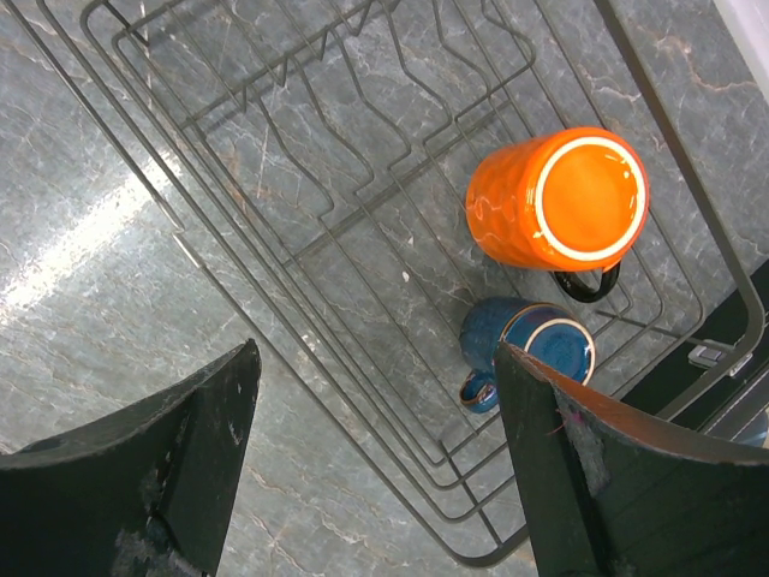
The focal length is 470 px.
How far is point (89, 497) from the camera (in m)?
0.063
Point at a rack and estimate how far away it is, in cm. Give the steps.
Pixel: (319, 132)
Edge pixels: (227, 301), (557, 25)
Size in pixels = √((557 − 227)² + (301 − 25)²) = 430 px
True size ≈ 32.6 cm
Distance = focal length × true size ÷ size in pixels = 470 × 32.6 ÷ 430 = 35.6 cm
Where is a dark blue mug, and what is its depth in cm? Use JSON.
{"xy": [543, 329], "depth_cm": 27.7}
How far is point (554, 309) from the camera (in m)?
0.290
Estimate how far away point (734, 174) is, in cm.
41.5
